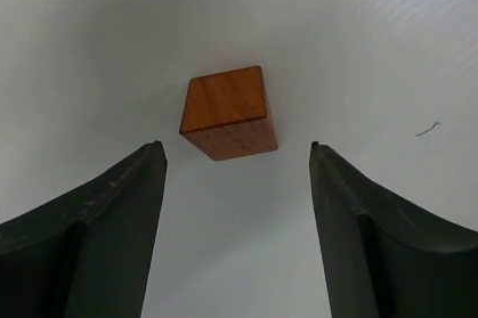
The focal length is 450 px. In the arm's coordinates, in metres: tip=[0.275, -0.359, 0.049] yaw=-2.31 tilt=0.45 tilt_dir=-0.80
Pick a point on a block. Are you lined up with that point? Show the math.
Block: at (226, 115)
Going straight down, the gripper lands at: (235, 140)
Offset right in the picture ≈ -0.003 m
Offset up in the picture ≈ 0.012 m
Picture right, in the arm's axes = (cos(yaw), sin(yaw)) = (cos(-2.31), sin(-2.31)) = (-0.674, -0.739)
Picture up, in the arm's axes = (-sin(yaw), cos(yaw)) = (0.739, -0.674)
Move = offset right × picture right + offset up × picture up = -0.003 × (-0.674, -0.739) + 0.012 × (0.739, -0.674) = (0.011, -0.006) m
Target = tip + move = (0.275, -0.359) + (0.011, -0.006) = (0.286, -0.365) m
Length of the move = √(0.011² + (-0.006)²) = 0.013 m
Lined up (within 0.02 m)? 0.013 < 0.02, so yes
